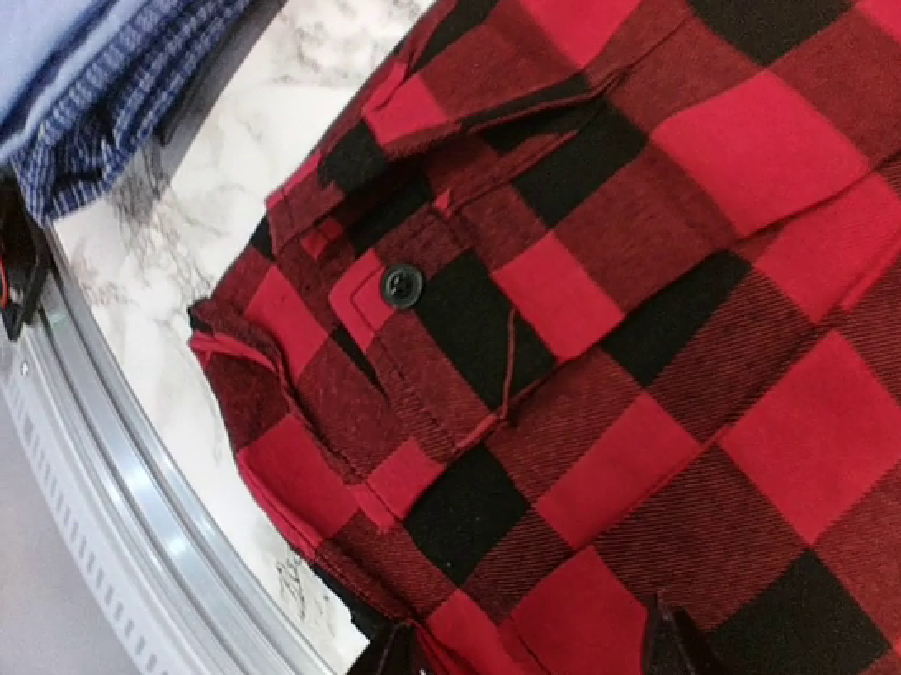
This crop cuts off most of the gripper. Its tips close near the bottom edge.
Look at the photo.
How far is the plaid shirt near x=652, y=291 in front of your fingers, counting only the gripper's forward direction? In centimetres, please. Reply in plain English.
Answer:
The along-axis distance from the fingertips to the plaid shirt near x=652, y=291 works out to 7 cm.
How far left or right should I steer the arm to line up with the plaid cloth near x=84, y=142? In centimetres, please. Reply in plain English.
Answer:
To be in line with the plaid cloth near x=84, y=142, the fingertips should slide 17 cm left.
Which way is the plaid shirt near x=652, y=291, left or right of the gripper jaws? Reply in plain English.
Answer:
Horizontally, the plaid shirt near x=652, y=291 is offset from the gripper to the right.
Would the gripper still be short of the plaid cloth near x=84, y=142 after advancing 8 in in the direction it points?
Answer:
No
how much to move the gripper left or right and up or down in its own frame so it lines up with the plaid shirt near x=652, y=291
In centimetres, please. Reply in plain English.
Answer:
To center the plaid shirt near x=652, y=291 on the tool axis, the gripper moves 3 cm right and 4 cm up.
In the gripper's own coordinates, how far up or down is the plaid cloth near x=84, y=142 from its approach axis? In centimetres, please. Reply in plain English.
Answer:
The gripper's vertical error to the plaid cloth near x=84, y=142, expressed in its own frame, is 9 cm up.
